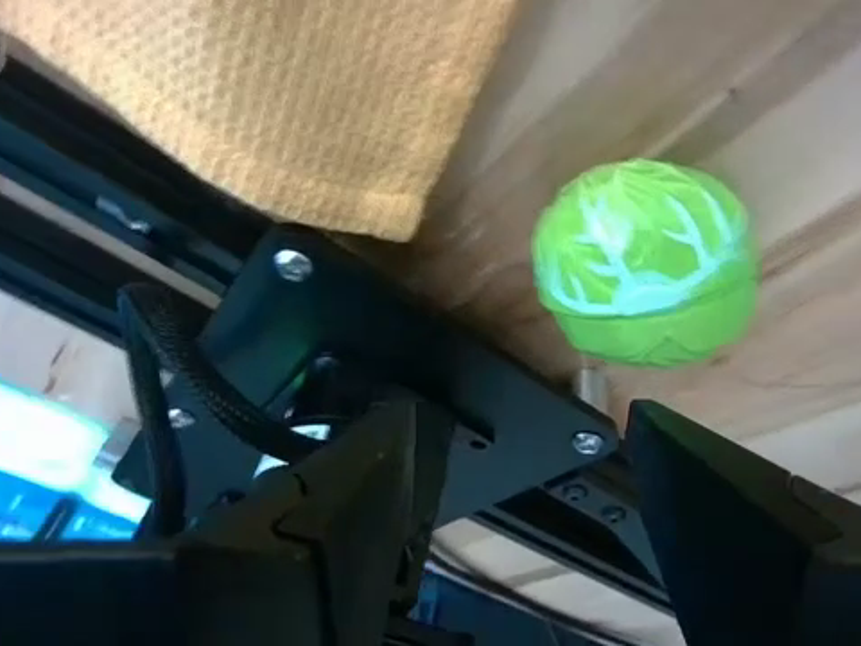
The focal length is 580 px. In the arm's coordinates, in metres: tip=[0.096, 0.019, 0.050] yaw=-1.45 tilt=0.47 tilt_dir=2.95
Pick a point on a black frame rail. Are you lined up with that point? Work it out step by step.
Black frame rail: pixel (95, 201)
Going straight down, the gripper lands at: (547, 307)
Offset right in the image ≈ -0.121 m
Offset up in the image ≈ 0.007 m
Image right, in the arm's axes = (cos(yaw), sin(yaw)) = (cos(-1.45), sin(-1.45)) = (0.121, -0.993)
Image up, in the arm's axes = (-sin(yaw), cos(yaw)) = (0.993, 0.121)
Move = offset right × image right + offset up × image up = -0.121 × (0.121, -0.993) + 0.007 × (0.993, 0.121) = (-0.008, 0.121) m
Goal = tip + move = (0.096, 0.019) + (-0.008, 0.121) = (0.088, 0.140) m
Length of the move = √((-0.008)² + 0.121²) = 0.121 m
Lined up (within 0.02 m)? 0.121 ≥ 0.02, so no
